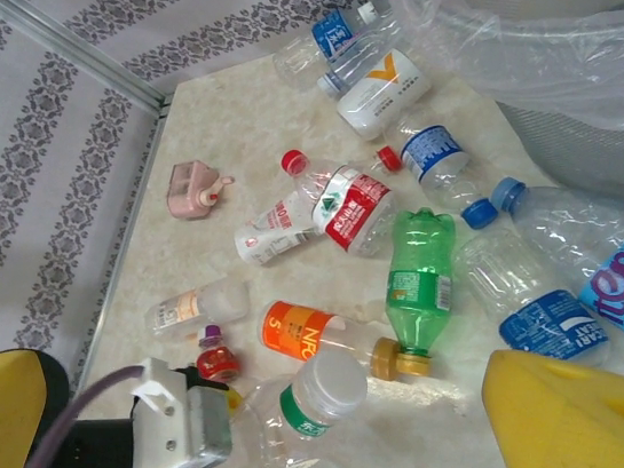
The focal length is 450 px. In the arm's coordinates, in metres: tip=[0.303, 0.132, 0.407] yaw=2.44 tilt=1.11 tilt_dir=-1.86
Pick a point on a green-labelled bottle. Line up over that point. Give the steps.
Green-labelled bottle: pixel (419, 278)
Where the gripper would land: (564, 430)
Offset right in the image ≈ -0.075 m
Offset up in the image ≈ 0.130 m
Image right, in the arm's axes = (cos(yaw), sin(yaw)) = (cos(2.44), sin(2.44)) = (-0.764, 0.645)
Image up, in the arm's axes = (-sin(yaw), cos(yaw)) = (-0.645, -0.764)
Move = offset right · image right + offset up · image up = -0.075 · (-0.764, 0.645) + 0.130 · (-0.645, -0.764) = (-0.027, -0.148) m
Target = tip + move = (0.303, 0.132) + (-0.027, -0.148) = (0.276, -0.016) m
Length of the move = √((-0.027)² + (-0.148)²) = 0.150 m
Lined up before the move (within 0.02 m)? 0.150 ≥ 0.02, so no
